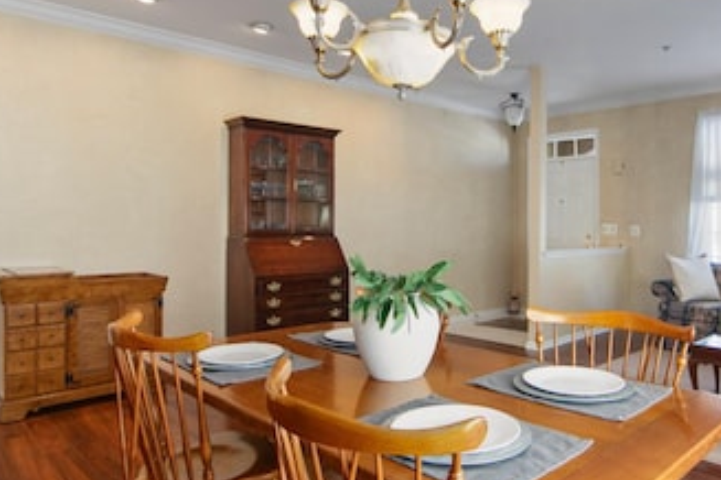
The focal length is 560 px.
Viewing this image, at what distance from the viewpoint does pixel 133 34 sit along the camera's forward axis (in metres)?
4.30

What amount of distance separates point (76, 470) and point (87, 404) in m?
1.09

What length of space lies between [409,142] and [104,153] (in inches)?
116

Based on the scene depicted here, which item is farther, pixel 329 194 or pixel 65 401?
pixel 329 194

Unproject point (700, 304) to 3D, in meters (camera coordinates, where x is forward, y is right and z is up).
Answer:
(4.69, 3.06, -0.58)

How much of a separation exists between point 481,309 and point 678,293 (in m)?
2.28

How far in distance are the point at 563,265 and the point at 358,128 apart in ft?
7.88

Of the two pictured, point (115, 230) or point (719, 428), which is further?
point (115, 230)

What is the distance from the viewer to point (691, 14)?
3599mm

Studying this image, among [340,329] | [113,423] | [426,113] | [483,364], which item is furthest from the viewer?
[426,113]

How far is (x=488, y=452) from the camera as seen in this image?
109 cm

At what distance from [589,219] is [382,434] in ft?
21.0

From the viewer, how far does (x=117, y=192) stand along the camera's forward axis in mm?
4295

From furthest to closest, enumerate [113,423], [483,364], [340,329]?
[113,423] → [340,329] → [483,364]

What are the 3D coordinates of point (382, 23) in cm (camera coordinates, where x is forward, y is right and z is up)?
(176, 8, 69)

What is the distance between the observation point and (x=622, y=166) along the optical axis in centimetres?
618

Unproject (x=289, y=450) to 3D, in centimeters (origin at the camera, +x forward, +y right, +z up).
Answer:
(104, -12, -38)

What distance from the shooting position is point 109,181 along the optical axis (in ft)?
13.9

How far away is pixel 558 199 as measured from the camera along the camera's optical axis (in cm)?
699

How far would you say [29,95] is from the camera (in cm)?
396

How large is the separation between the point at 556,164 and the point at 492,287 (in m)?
1.82

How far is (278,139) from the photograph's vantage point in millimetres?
4778
